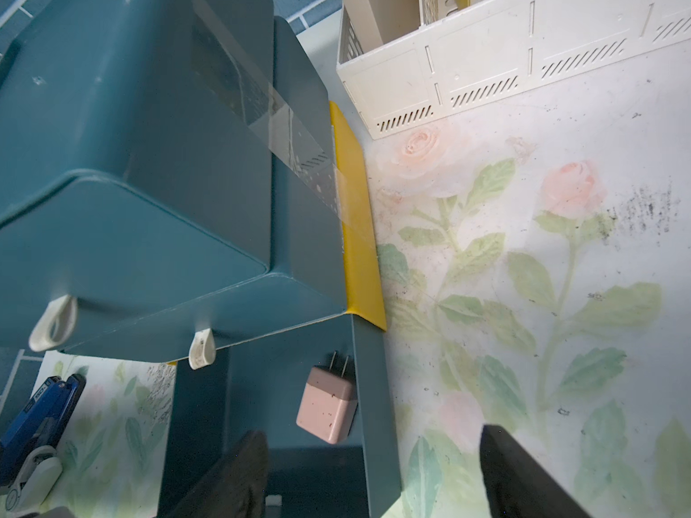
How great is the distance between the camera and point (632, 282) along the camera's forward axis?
195 millimetres

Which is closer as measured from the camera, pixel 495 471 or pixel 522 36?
pixel 495 471

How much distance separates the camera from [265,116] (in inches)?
6.59

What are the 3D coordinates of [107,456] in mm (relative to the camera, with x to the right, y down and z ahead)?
(-295, 229, 388)

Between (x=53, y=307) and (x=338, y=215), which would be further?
(x=338, y=215)

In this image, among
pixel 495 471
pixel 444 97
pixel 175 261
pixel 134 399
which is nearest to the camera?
pixel 495 471

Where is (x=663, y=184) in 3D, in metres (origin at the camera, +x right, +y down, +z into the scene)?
(0.232, -0.051, 0.206)

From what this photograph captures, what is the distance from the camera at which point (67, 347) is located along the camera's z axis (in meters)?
0.205

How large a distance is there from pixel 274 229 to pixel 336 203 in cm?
8.6

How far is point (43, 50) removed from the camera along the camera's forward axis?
6.63 inches

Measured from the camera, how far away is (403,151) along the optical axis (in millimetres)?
328

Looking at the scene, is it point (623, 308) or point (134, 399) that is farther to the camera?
point (134, 399)

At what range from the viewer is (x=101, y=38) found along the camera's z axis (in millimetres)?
114

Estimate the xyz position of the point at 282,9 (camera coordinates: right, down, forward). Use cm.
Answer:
(-10.8, -40.7, 54.3)

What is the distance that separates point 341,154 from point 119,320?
0.195m

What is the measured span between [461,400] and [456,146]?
0.725 feet

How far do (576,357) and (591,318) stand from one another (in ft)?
0.094

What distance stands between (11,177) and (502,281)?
27.3 cm

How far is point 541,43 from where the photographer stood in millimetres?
246

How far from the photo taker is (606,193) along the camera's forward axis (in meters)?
0.222

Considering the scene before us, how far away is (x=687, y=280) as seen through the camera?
182mm

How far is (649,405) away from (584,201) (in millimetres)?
138

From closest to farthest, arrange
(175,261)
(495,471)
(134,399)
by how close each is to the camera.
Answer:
(495,471)
(175,261)
(134,399)
